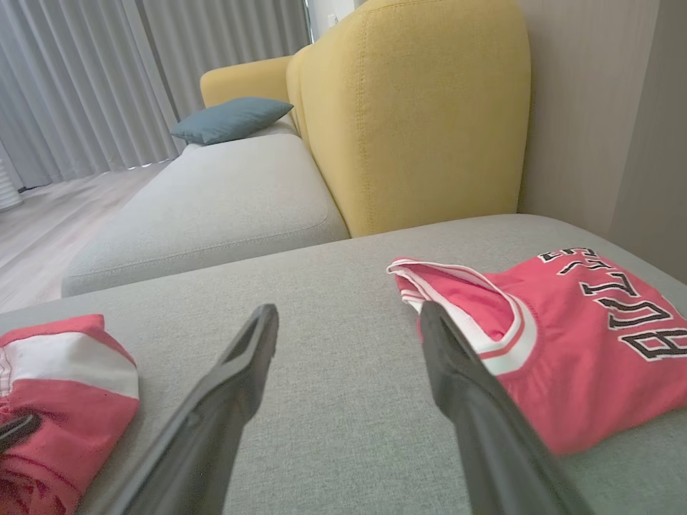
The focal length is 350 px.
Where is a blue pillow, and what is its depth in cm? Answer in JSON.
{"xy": [220, 124], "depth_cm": 156.6}
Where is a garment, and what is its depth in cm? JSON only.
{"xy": [599, 360], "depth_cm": 21.5}
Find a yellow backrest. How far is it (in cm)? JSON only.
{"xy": [408, 84], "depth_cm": 50.9}
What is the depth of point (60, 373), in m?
0.227
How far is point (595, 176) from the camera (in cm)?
49.3
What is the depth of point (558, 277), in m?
0.284
